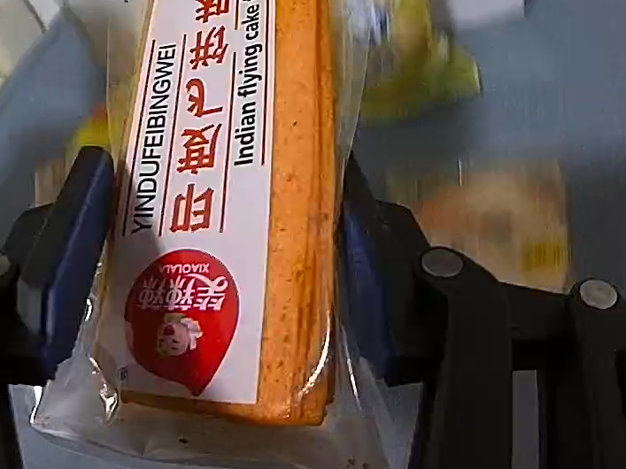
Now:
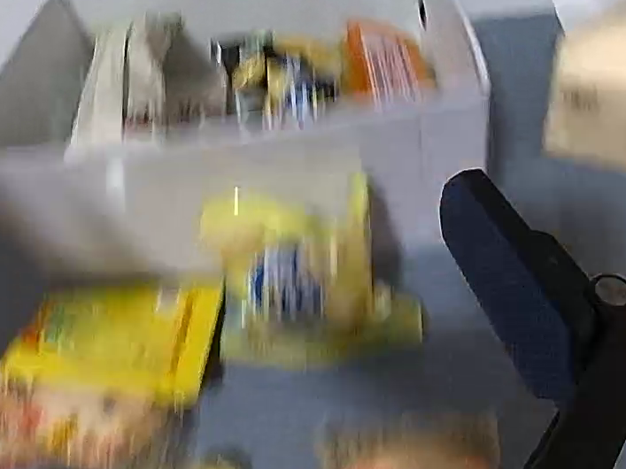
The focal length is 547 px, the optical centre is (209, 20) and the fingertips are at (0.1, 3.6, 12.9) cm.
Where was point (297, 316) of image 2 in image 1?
[369, 46]
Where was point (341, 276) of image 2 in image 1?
[404, 3]
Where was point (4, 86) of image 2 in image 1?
out of view
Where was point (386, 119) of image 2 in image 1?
out of view
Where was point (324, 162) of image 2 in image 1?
out of view
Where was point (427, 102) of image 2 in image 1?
out of view
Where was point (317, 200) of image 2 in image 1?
out of view
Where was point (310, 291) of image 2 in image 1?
[378, 19]
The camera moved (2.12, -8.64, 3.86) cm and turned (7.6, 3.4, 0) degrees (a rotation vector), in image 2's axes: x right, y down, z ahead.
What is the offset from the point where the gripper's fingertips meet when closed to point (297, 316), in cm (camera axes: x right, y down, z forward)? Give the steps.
Same point in image 1: (369, 46)
Lens distortion: too large to triangulate
Estimated depth ≈ 21.4 cm
Right of the camera ≈ 3.9 cm
Down from the camera ≈ 13.1 cm
From the fingertips = (right, down, depth) - fingertips = (3.9, 13.1, 21.4) - (0.1, 3.6, 12.9) = (3.8, 9.5, 8.5) cm
Between the fingers? no
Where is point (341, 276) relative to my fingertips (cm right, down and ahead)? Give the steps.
Same point in image 1: (404, 3)
Lens distortion: too large to triangulate
Estimated depth ≈ 21.3 cm
Right of the camera ≈ 5.7 cm
Down from the camera ≈ 11.1 cm
From the fingertips = (right, down, depth) - fingertips = (5.7, 11.1, 21.3) - (0.1, 3.6, 12.9) = (5.6, 7.5, 8.4) cm
Between the fingers? no
